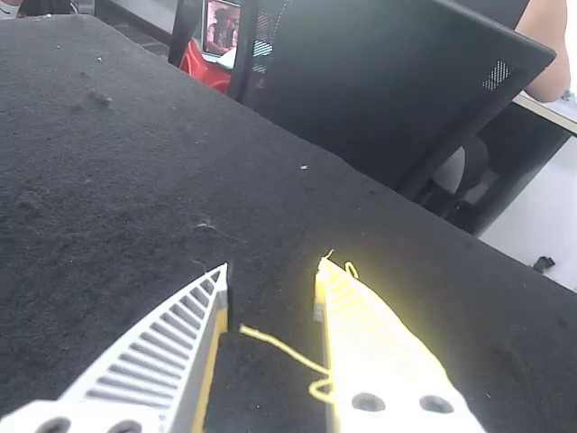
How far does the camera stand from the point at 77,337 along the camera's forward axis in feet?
0.724

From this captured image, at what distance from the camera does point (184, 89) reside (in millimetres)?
477

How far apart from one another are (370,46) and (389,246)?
36.0cm

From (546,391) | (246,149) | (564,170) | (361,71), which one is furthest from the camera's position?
(564,170)

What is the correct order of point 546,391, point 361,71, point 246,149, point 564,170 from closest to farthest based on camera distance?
point 546,391, point 246,149, point 361,71, point 564,170

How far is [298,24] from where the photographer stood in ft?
2.062

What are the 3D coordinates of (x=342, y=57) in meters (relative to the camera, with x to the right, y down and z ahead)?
(0.099, -0.233, 0.625)

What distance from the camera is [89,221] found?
28.5 cm

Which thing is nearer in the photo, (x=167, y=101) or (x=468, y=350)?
(x=468, y=350)

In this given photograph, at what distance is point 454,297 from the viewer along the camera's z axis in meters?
0.338

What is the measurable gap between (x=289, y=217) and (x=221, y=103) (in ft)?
0.653

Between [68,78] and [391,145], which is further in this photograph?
[391,145]

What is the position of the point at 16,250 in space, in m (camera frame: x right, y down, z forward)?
(-0.158, 0.024, 0.249)

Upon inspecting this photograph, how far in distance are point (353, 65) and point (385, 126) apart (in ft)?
0.355

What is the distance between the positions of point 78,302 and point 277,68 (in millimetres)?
545

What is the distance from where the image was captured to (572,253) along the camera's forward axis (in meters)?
1.337

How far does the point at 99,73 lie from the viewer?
1.460 feet

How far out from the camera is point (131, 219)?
0.297 meters

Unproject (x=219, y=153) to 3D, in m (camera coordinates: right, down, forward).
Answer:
(-0.056, -0.055, 0.396)

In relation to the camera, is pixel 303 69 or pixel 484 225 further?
pixel 484 225

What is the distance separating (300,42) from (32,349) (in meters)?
0.570

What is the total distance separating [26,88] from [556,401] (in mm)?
508

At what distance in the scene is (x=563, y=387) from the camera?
30.3 centimetres
